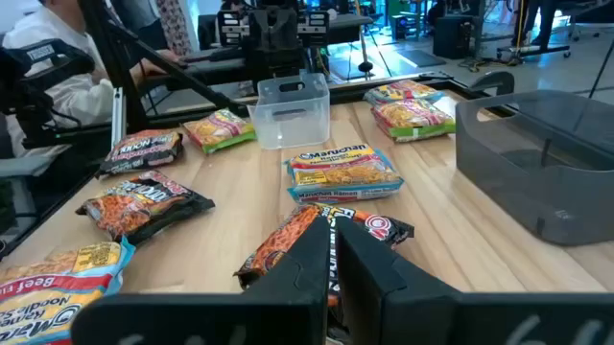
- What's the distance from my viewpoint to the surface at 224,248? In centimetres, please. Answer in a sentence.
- The surface at 224,248 sits 33.4 cm from the camera.
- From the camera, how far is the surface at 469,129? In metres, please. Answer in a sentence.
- The depth of the surface at 469,129 is 0.395 m.
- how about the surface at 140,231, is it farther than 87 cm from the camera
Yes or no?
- No
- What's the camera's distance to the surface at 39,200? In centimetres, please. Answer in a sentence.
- The surface at 39,200 is at a depth of 47.8 cm.
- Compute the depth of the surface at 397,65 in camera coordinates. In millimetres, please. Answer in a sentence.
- From where the picture was taken, the surface at 397,65 is about 4210 mm away.
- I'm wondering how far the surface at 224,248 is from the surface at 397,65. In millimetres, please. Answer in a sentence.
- The direct distance between the surface at 397,65 and the surface at 224,248 works out to 4393 mm.
